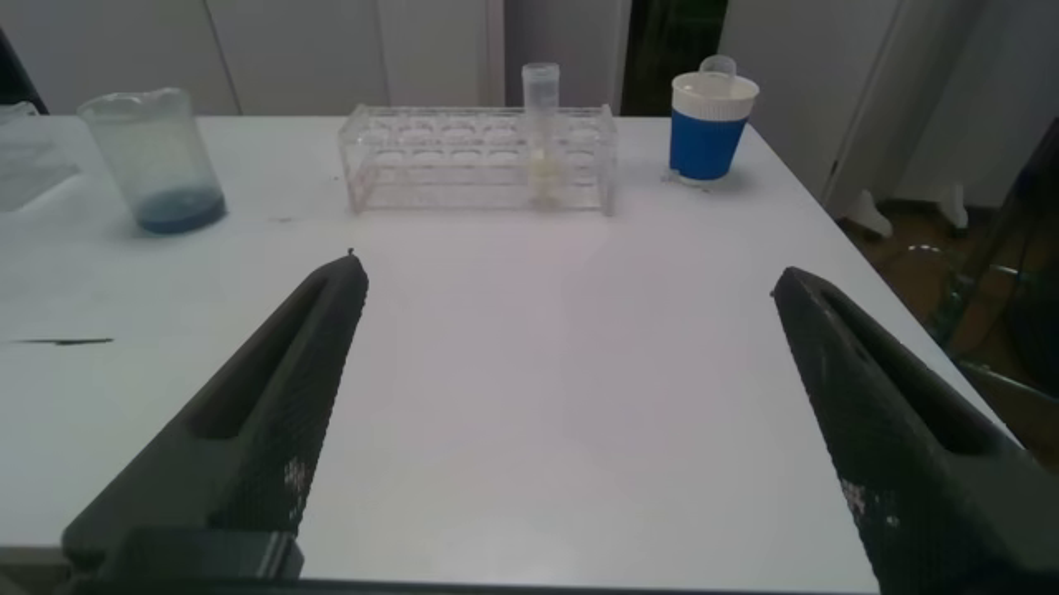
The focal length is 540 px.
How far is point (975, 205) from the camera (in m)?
1.78
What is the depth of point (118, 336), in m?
0.37
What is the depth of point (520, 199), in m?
0.49
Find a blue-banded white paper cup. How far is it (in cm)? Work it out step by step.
Location: (715, 96)
Opposite edges: (712, 180), (716, 56)
Size in the image = sqrt((716 - 712)**2 + (180 - 56)**2) = 124 px
Actual size ~ 11.5 cm
Distance from the camera = focal length * actual size / size in the image = 540 * 11.5 / 124 = 50.1 cm
